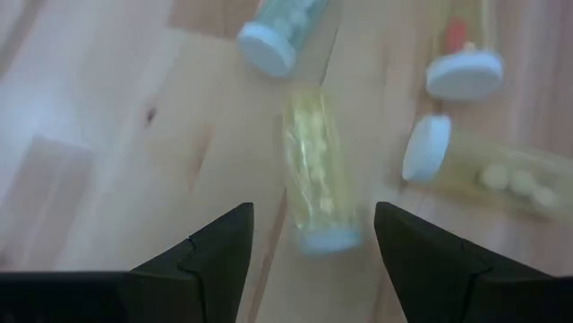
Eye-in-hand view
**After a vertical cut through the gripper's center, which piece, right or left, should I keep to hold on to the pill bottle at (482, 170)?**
right

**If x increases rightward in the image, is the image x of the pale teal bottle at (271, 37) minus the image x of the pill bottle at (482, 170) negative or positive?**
negative

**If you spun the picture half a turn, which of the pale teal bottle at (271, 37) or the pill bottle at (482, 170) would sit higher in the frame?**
the pill bottle

